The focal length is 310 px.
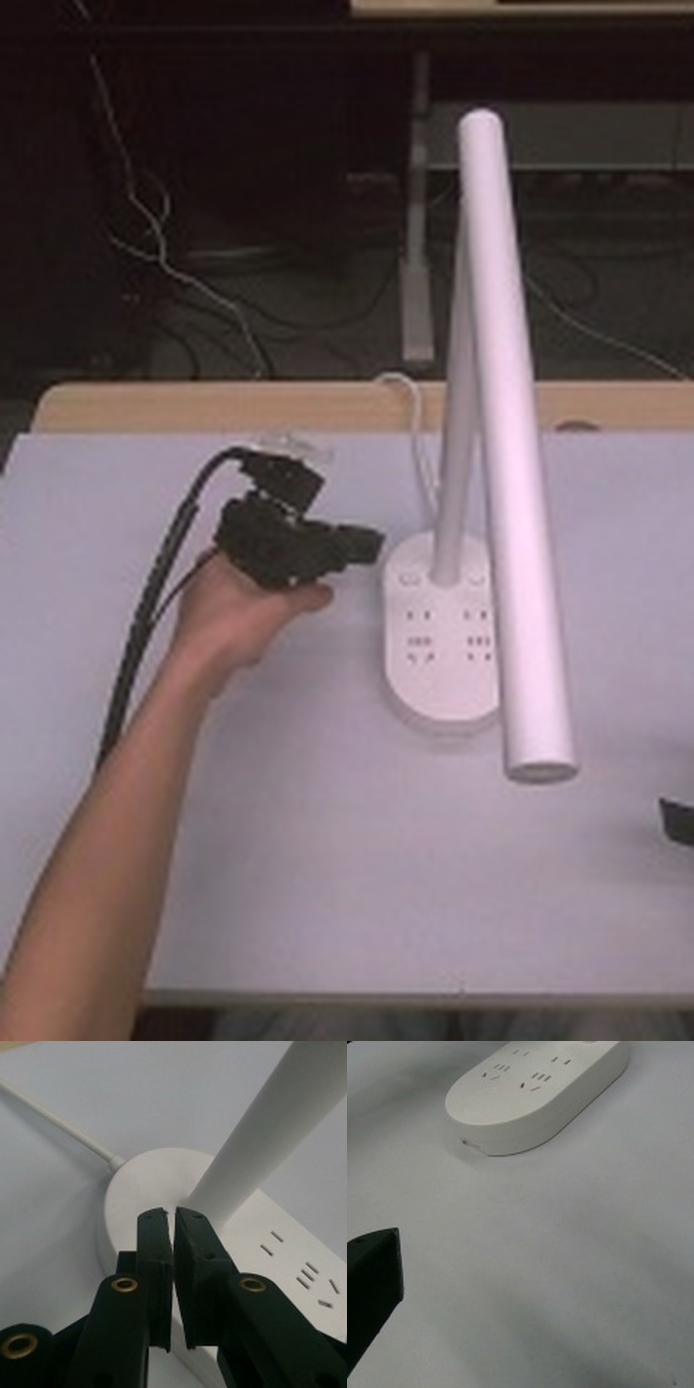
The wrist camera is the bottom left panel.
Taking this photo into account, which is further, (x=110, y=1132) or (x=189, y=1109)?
(x=189, y=1109)

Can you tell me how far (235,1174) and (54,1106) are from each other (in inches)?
6.08

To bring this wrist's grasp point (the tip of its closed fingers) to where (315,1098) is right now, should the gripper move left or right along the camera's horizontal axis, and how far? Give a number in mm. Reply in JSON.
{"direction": "right", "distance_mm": 44}

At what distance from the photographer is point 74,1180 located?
0.190 m

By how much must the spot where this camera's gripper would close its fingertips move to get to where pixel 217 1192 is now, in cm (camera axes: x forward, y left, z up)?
(2.4, -2.1, 1.7)

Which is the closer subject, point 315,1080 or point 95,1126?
point 315,1080

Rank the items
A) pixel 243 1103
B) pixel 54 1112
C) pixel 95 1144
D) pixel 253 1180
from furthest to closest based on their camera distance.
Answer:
pixel 243 1103, pixel 54 1112, pixel 95 1144, pixel 253 1180

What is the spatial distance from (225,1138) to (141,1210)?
0.131 m

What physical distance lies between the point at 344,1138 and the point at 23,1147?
0.952 feet

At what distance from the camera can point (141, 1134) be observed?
23.1cm

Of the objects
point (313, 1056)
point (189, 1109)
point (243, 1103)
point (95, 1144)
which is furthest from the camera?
point (243, 1103)

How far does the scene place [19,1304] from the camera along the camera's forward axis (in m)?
0.143

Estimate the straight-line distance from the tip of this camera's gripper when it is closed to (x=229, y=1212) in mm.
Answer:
39

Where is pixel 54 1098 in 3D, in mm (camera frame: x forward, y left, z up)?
(221, 87, 85)

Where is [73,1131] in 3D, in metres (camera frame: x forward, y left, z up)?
(0.190, 0.063, 0.052)

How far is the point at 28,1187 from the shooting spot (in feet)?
0.579

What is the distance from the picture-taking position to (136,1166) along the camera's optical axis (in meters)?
0.173

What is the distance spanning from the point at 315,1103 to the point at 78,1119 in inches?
6.57

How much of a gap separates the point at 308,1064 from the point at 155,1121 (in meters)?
0.165

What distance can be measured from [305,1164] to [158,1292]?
240mm

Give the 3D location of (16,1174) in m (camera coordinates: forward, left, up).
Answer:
(0.178, 0.094, 0.024)

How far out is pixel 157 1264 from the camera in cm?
7.4

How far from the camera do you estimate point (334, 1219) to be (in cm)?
25.3

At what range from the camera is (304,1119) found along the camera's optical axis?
0.103 metres

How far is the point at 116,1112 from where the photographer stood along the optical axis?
0.235 m

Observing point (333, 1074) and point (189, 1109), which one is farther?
point (189, 1109)

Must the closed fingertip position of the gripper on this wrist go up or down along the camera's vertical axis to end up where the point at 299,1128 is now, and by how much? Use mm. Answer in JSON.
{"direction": "up", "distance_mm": 35}
